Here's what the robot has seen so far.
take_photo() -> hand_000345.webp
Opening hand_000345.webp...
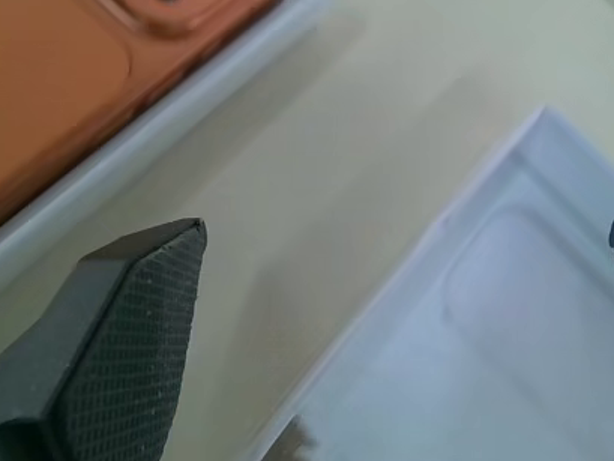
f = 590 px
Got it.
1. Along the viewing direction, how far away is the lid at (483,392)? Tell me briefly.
The camera is 14.8 centimeters from the lid at (483,392).
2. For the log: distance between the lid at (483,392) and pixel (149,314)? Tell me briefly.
Around 9.9 centimeters, point to point.
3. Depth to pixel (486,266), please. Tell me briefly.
Roughly 15.9 centimeters.
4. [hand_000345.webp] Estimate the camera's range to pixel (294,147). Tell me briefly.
Somewhere near 15.6 centimeters.
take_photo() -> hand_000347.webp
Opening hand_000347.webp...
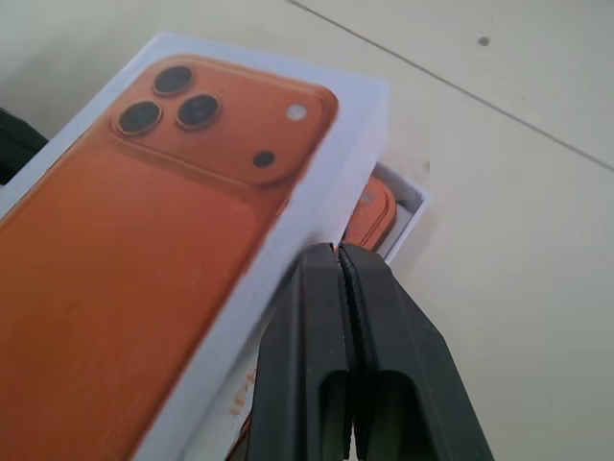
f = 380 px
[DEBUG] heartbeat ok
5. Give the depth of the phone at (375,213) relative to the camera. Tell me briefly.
The camera is 15.8 centimeters from the phone at (375,213).
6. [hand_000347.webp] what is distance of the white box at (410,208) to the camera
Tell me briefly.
Roughly 17.0 centimeters from the viewpoint.
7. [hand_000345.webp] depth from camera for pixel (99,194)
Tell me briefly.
About 12.7 centimeters.
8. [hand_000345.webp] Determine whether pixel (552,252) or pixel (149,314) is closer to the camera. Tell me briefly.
Pixel (149,314) is nearer.
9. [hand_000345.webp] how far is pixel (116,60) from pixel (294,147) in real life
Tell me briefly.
I get 4.9 centimeters.
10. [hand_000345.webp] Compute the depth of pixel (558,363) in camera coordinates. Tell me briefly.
It's roughly 15.7 centimeters from the lens.
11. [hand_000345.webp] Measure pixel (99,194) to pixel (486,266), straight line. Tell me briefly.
Roughly 9.9 centimeters.
